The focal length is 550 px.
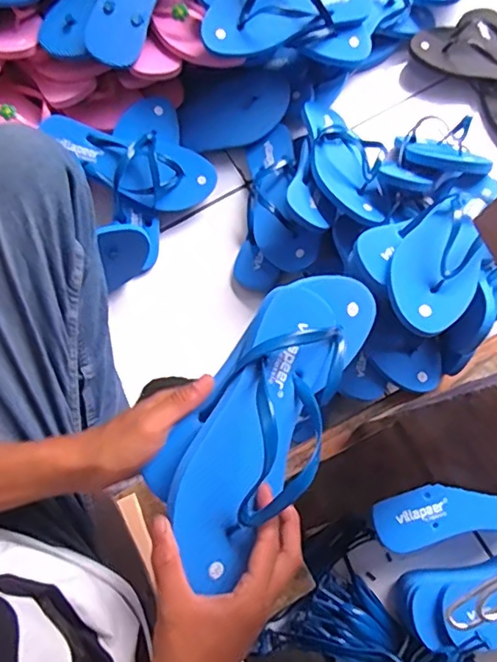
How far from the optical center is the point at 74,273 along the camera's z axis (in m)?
0.452

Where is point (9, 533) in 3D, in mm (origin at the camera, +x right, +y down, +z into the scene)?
(-190, 161, 443)

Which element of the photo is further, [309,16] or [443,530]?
[309,16]

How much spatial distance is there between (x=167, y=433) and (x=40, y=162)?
0.224 meters

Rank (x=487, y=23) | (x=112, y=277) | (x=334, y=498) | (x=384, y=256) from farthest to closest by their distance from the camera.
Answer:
(x=487, y=23) > (x=112, y=277) > (x=384, y=256) > (x=334, y=498)

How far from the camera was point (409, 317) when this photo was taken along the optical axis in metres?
0.562

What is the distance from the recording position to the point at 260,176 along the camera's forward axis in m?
0.785

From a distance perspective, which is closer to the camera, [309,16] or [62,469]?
[62,469]

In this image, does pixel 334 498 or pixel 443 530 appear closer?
pixel 334 498

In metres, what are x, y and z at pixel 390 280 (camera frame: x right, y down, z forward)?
(0.151, -0.054, 0.580)

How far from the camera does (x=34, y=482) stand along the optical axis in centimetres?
39.9

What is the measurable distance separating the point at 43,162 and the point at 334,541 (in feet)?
1.724

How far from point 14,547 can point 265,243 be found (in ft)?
1.620

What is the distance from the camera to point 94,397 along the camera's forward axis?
565mm

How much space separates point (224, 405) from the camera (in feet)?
1.383

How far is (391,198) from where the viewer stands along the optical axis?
690 mm

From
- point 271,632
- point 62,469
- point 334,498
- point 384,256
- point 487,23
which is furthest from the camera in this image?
point 487,23

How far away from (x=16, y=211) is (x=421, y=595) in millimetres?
566

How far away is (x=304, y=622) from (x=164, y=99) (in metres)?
0.710

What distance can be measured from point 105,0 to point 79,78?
0.343ft

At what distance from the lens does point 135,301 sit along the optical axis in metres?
0.795

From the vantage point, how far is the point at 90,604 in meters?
0.406

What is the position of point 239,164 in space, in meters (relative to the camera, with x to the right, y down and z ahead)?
(-0.013, -0.251, 0.829)
